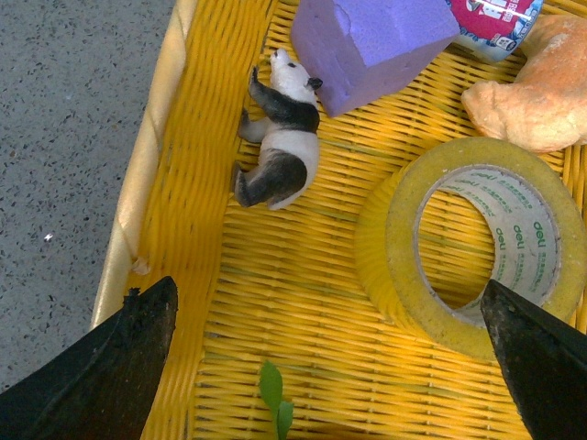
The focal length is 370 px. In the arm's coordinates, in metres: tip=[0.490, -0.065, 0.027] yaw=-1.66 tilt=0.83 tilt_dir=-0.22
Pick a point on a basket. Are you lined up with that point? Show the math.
Basket: at (271, 291)
Going straight down, the gripper lands at: (280, 314)
Error right in the picture ≈ -0.005 m
Error up in the picture ≈ 0.013 m
Picture right, in the arm's axes = (cos(yaw), sin(yaw)) = (cos(-1.66), sin(-1.66)) = (-0.089, -0.996)
Picture up, in the arm's axes = (-sin(yaw), cos(yaw)) = (0.996, -0.089)
Move = error right × picture right + error up × picture up = -0.005 × (-0.089, -0.996) + 0.013 × (0.996, -0.089) = (0.013, 0.004) m
New position = tip + move = (0.490, -0.065) + (0.013, 0.004) = (0.503, -0.061) m
Length of the move = √(0.013² + 0.004²) = 0.014 m
Lined up (within 0.02 m)? 0.014 < 0.02, so yes
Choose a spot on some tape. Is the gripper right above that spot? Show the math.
Tape: at (528, 210)
Going straight down, the gripper lands at: (280, 314)
Error right in the picture ≈ 0.130 m
Error up in the picture ≈ 0.055 m
Picture right, in the arm's axes = (cos(yaw), sin(yaw)) = (cos(-1.66), sin(-1.66)) = (-0.089, -0.996)
Picture up, in the arm's axes = (-sin(yaw), cos(yaw)) = (0.996, -0.089)
Move = error right × picture right + error up × picture up = 0.130 × (-0.089, -0.996) + 0.055 × (0.996, -0.089) = (0.043, -0.134) m
New position = tip + move = (0.490, -0.065) + (0.043, -0.134) = (0.533, -0.199) m
Length of the move = √(0.043² + (-0.134)²) = 0.141 m
Lined up (within 0.02 m)? 0.141 ≥ 0.02, so no
